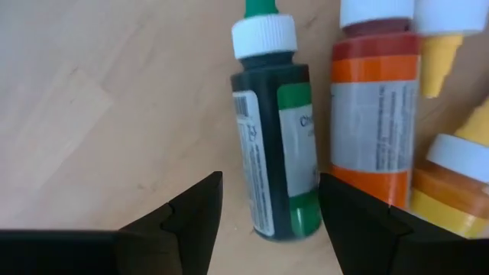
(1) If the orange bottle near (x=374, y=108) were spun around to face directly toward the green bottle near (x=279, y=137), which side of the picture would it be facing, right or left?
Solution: left
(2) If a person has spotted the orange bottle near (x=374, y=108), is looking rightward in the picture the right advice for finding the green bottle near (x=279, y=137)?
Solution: no
